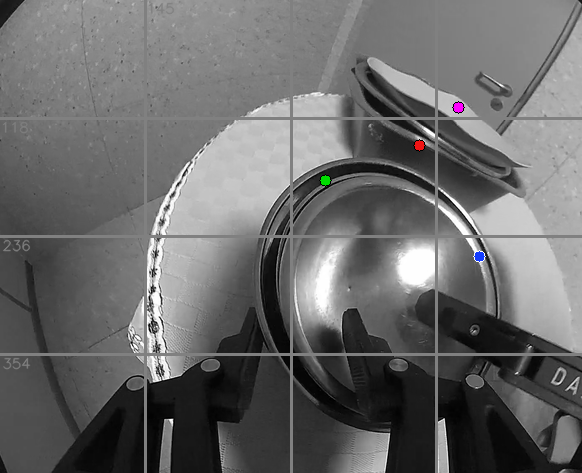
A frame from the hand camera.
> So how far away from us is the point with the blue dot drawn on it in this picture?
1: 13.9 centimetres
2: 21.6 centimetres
1: 13.9 centimetres
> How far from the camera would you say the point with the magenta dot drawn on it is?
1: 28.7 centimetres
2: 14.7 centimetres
1: 28.7 centimetres
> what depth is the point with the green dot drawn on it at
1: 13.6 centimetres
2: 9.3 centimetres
1: 13.6 centimetres
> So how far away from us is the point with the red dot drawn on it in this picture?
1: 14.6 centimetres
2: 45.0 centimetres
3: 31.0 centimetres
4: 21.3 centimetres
4: 21.3 centimetres
